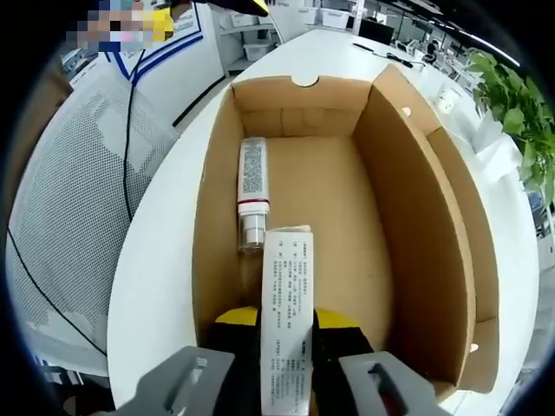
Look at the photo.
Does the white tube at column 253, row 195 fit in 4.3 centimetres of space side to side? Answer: yes
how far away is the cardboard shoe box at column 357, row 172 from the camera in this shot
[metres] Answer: 0.196 metres
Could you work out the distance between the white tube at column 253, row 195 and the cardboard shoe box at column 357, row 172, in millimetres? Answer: 123 millimetres
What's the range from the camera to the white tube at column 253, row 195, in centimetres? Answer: 15.5 centimetres
